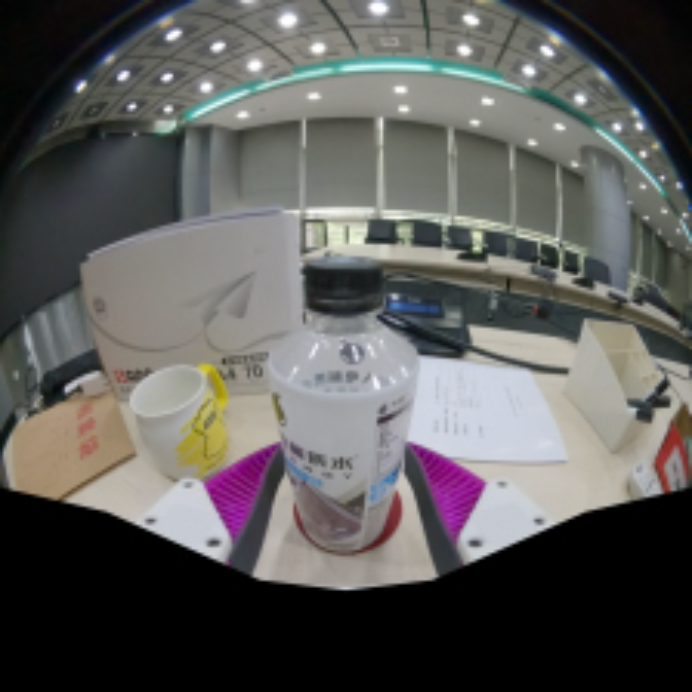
- Tell me the distance between the white cup at (165, 415) and the white folded board at (186, 304). Round it.
- 14 cm
- What's the camera depth reading for the white cup at (165, 415)? Round it.
- 17 cm
- Say how far pixel (421, 193) is from pixel (332, 236). Round it.
- 181 cm
